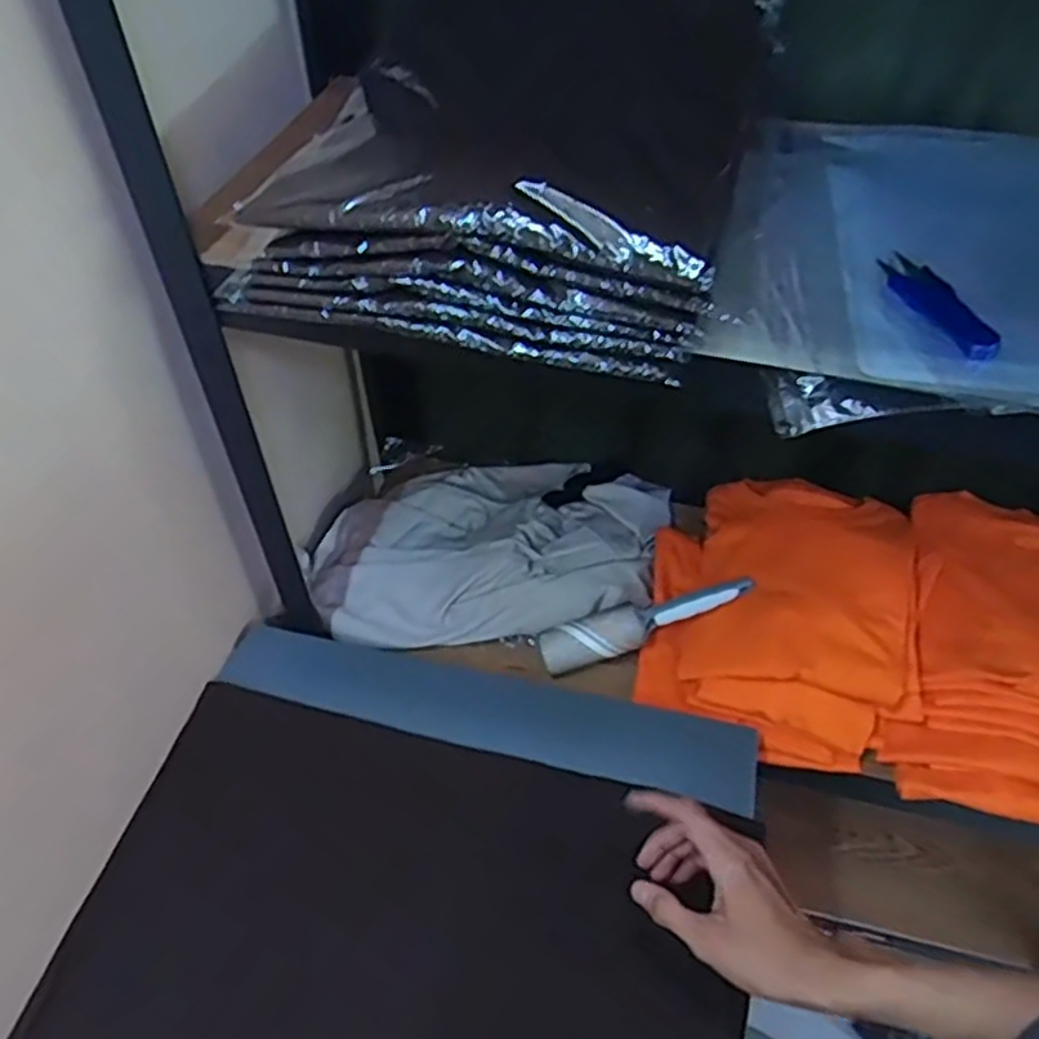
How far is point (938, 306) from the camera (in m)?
0.476
